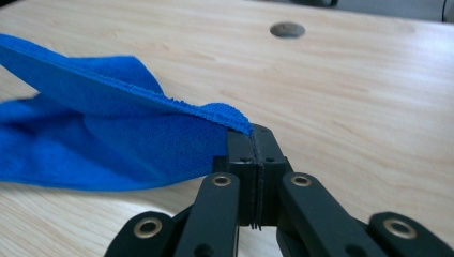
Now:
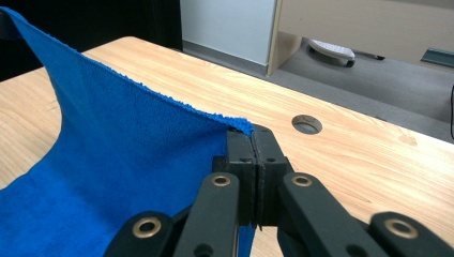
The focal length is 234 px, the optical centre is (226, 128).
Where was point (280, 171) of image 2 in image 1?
on the gripper
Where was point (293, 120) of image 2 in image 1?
[272, 29]
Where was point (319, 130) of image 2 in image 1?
[302, 33]
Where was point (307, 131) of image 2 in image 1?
[289, 36]
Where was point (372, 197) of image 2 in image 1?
[368, 86]
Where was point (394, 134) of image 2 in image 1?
[388, 26]
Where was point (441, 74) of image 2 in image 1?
out of view
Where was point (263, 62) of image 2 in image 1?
hidden
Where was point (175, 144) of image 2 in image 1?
moved
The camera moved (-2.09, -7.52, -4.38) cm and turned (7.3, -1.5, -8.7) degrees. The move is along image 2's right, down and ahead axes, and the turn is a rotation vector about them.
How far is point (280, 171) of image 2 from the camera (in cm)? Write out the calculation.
In image 1: it moves with the camera, so can't triangulate
Depth ≈ 7.6 cm
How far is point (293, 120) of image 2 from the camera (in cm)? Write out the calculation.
In image 1: (272, 29)
Lens distortion: small
Corrected for the turn = (272, 29) rotated by (-7.3, 1.5, 8.7) degrees = (288, 70)
Parallax in y = 70 - 120 = -50 px
Pixels from centre = 70 - 128 = -58 px
Depth = (focal length · move down - pixels from centre · move ahead) / parallax = (234 · (-7.52) - (-58) · (-4.38)) / (-50) = (-1759.68 - 254.04) / (-50) = -2013.72 / (-50) = 40.3 cm
